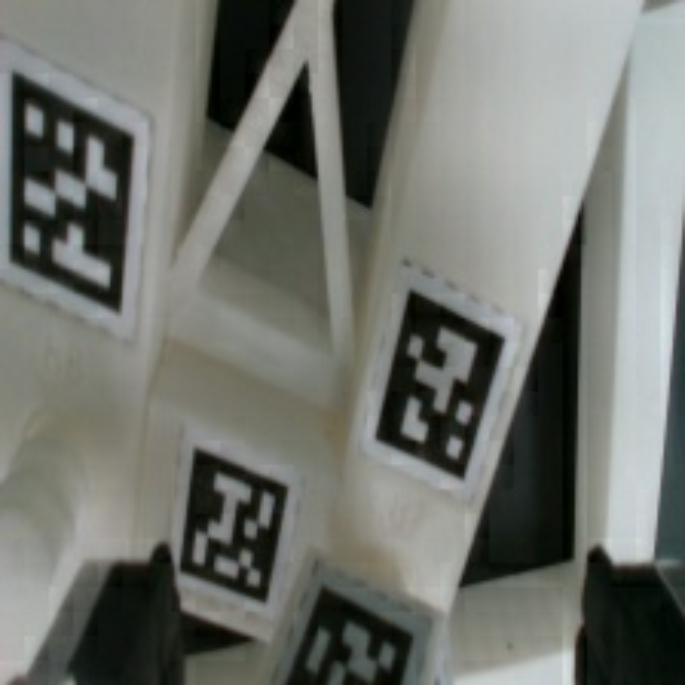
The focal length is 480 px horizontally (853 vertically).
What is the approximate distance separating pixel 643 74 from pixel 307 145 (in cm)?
11.1

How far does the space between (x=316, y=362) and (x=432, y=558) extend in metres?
0.035

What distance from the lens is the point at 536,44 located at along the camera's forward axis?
7.7 cm

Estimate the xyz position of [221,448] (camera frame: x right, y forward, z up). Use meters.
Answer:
(-0.025, 0.097, -0.013)

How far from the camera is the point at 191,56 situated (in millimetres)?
88

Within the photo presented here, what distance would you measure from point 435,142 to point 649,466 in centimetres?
15.1

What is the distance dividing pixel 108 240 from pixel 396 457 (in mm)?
58

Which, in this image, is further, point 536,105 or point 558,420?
point 558,420

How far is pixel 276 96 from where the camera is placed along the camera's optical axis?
0.087 m

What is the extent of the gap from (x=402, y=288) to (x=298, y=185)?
0.305 ft

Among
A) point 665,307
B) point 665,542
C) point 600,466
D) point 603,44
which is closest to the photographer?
point 603,44

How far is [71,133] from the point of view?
3.14 inches

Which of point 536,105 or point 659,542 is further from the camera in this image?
point 659,542

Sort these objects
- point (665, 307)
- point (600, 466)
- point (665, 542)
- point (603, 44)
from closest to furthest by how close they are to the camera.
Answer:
1. point (603, 44)
2. point (665, 307)
3. point (600, 466)
4. point (665, 542)

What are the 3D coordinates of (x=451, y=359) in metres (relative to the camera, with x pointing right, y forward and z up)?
(0.020, 0.092, -0.002)

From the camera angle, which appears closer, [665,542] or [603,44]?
[603,44]

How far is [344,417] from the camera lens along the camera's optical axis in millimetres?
102

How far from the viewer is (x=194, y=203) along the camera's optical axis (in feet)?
0.364

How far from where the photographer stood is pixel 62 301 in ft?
0.286

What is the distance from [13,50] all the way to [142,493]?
51 mm

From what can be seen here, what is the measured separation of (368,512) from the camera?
10.2 cm

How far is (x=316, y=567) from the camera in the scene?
96 millimetres

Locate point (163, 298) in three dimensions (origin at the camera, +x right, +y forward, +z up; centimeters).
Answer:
(-3.5, 9.3, 0.4)
